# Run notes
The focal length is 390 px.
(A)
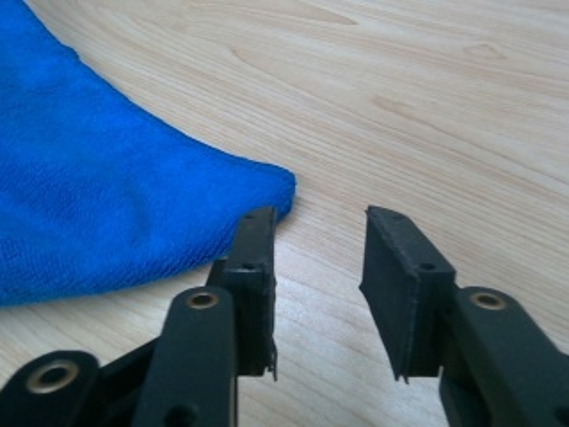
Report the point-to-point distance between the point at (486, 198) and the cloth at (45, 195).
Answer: 196 mm
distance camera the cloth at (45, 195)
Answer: 177 mm
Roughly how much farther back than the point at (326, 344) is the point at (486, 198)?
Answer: 22 mm
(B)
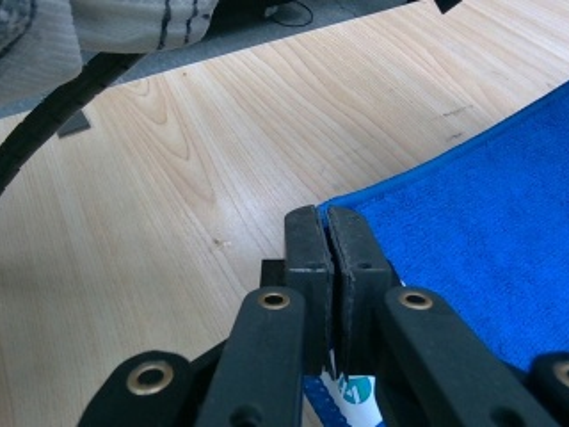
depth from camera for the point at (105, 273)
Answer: 197 mm
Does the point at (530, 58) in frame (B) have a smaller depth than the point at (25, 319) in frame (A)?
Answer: No
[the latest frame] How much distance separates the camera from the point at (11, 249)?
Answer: 203 mm
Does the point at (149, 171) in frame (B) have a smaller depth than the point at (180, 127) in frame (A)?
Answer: No
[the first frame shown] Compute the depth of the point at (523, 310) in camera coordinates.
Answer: 67 mm
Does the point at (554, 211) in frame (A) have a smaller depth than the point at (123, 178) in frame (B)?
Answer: Yes
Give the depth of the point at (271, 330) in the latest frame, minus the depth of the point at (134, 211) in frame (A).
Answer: -109 mm
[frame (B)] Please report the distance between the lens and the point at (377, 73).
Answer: 314 mm
